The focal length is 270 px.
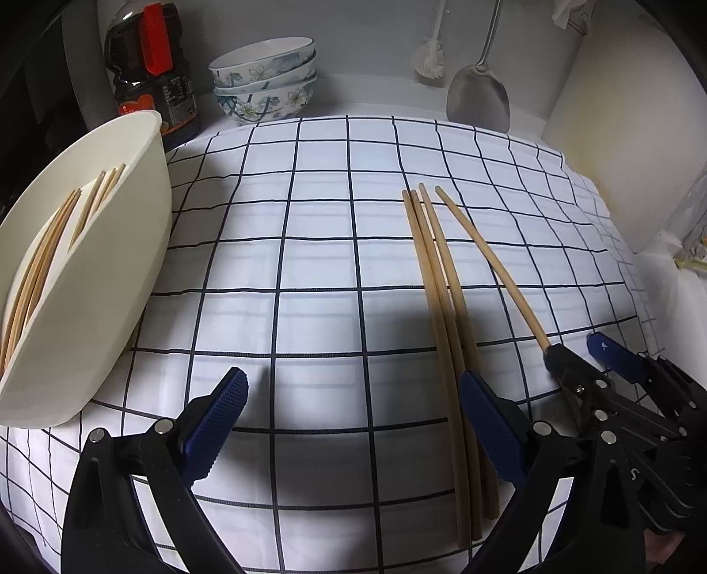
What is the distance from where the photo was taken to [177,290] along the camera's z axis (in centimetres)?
14.8

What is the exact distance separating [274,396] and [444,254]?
13.6 cm

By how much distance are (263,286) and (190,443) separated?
0.107 m

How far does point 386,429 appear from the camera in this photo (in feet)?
0.396

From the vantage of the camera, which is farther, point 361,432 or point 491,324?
point 491,324

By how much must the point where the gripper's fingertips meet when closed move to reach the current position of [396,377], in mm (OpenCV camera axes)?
(22, 8, 4)

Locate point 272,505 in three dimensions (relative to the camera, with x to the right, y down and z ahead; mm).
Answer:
(-38, 99, 95)

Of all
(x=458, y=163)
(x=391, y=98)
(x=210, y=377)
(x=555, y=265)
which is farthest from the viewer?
(x=391, y=98)

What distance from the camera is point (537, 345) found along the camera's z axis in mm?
148

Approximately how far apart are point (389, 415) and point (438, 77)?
1.345 ft

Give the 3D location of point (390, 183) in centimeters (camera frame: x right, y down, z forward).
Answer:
(3.1, -9.4, 21.2)

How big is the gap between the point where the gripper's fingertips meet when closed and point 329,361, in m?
0.014

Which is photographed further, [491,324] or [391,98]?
[391,98]

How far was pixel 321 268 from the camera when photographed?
6.48 inches

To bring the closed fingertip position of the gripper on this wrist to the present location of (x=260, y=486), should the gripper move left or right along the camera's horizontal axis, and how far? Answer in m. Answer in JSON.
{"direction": "left", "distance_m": 0.044}

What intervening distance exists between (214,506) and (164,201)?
182 mm

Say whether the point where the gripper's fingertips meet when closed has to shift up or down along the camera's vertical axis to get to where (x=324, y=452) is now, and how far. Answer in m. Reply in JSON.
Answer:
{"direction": "down", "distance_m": 0.040}

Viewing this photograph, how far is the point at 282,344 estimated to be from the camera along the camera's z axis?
0.456 ft

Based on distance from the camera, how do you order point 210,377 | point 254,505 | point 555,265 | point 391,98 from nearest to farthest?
point 254,505 < point 210,377 < point 555,265 < point 391,98

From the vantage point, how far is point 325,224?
18.3cm

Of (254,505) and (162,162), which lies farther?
(162,162)

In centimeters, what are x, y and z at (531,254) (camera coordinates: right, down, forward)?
(14.6, -3.4, 18.7)

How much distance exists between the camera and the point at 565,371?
117 millimetres

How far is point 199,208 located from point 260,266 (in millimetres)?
89

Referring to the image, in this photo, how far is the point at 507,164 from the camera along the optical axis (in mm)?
243

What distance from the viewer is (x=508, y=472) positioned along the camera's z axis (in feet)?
0.194

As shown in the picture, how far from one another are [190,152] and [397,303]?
0.258 metres
